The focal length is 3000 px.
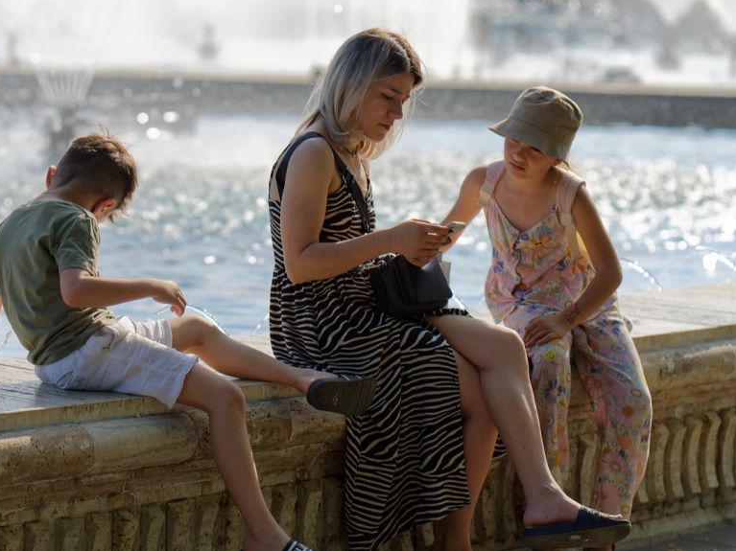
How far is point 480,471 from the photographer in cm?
734

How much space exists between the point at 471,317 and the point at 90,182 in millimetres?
1096

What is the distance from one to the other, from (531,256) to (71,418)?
2.26 meters

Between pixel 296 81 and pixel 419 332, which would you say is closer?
pixel 419 332

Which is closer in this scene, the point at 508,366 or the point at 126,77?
the point at 508,366

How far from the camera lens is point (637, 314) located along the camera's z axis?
945 centimetres

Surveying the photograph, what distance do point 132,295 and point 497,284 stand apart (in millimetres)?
2030

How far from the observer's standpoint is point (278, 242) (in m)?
7.59

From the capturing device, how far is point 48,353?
22.4 feet

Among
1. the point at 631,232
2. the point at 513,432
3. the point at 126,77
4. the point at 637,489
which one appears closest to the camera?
the point at 513,432

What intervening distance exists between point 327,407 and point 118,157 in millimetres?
787

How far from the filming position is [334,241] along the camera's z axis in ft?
24.5

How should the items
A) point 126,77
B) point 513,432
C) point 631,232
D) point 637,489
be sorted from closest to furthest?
point 513,432, point 637,489, point 631,232, point 126,77

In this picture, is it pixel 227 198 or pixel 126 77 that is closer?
pixel 227 198

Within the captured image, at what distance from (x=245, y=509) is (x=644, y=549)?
2.29m

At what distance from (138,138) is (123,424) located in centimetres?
4226

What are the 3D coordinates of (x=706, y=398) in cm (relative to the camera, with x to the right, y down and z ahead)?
(101, 37, 896)

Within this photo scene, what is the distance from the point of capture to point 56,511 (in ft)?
21.0

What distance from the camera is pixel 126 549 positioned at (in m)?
6.69

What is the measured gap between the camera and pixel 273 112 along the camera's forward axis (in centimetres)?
6217

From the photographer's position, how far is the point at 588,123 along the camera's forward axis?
57.6m

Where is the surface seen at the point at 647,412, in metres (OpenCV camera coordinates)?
(0.75, 0.37, 8.08)

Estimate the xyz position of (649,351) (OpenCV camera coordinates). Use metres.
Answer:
(0.80, 0.22, 8.60)
